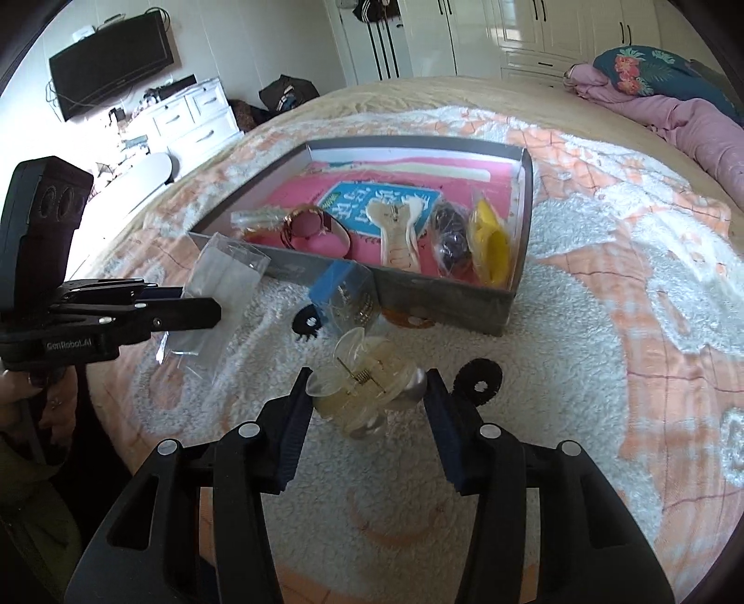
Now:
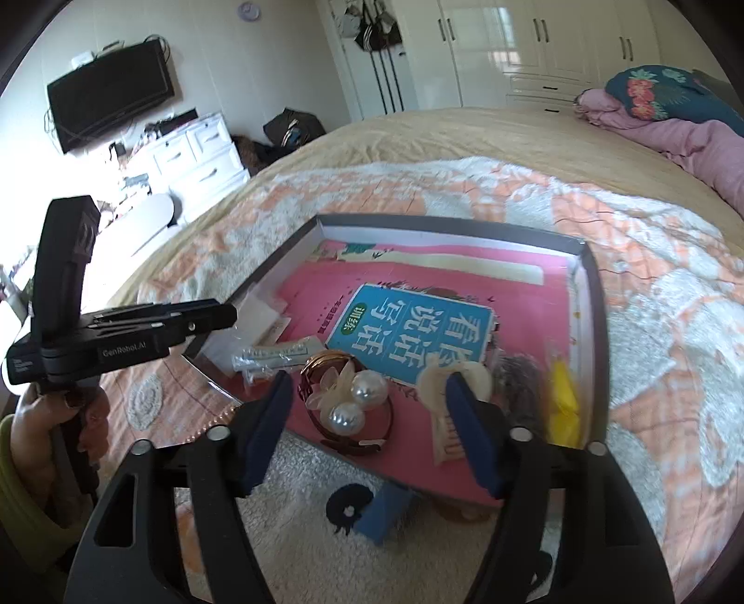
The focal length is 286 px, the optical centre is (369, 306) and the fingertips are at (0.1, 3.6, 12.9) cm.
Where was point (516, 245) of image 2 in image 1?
[468, 154]
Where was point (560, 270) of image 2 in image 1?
[505, 172]
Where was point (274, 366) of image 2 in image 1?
[263, 221]
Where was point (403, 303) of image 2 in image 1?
[369, 189]
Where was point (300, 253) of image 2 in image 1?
[291, 170]
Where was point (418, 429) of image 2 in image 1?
[371, 256]
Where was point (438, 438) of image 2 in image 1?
[384, 250]
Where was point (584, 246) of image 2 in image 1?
[524, 152]
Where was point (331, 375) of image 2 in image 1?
[307, 222]
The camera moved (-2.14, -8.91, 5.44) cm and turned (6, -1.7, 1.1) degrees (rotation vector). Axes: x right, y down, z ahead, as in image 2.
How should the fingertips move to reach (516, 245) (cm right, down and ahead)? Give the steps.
In image 1: (468, 154)
Lens distortion: too large to triangulate
Depth by eye ≈ 24.1 cm
Right of the camera ≈ 13.9 cm
Down from the camera ≈ -5.7 cm
Offset = (right, down, depth) - fingertips = (13.9, -5.7, 24.1) - (0.1, 3.6, 12.9) = (13.8, -9.3, 11.2) cm
Would closing now pinch that exact spot? no
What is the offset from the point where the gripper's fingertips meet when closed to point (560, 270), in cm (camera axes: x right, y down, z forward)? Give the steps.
In image 1: (505, 172)
Lens distortion: too large to triangulate
Depth by eye ≈ 22.3 cm
Right of the camera ≈ 17.9 cm
Down from the camera ≈ -3.4 cm
Offset = (right, down, depth) - fingertips = (17.9, -3.4, 22.3) - (0.1, 3.6, 12.9) = (17.8, -7.0, 9.4) cm
Would closing now pinch that exact spot? no
